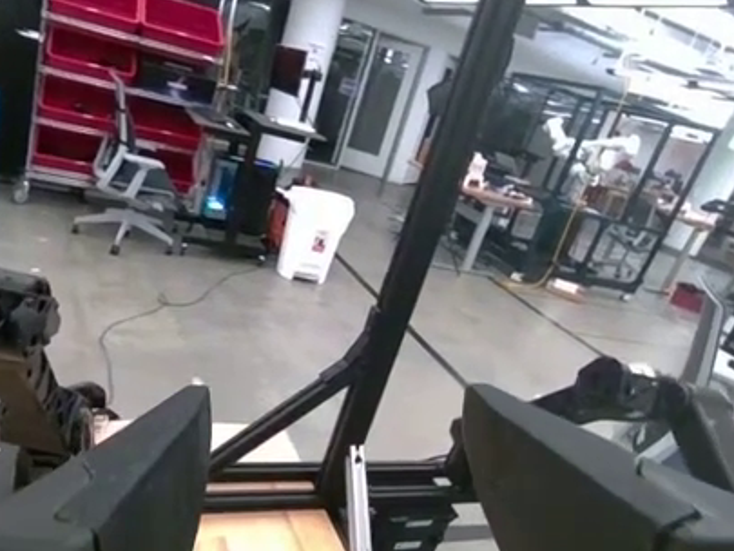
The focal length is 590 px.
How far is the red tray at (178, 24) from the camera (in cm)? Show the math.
True size ≈ 52.9 cm
Opposite edges: (142, 13), (222, 35)
Size in pixels = √((222 − 142)² + (35 − 13)²) = 83 px
Distance from the camera = focal length × true size ÷ size in pixels = 590 × 52.9 ÷ 83 = 376.0 cm
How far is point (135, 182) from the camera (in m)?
3.59
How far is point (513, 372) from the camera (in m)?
3.60
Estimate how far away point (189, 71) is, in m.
3.86
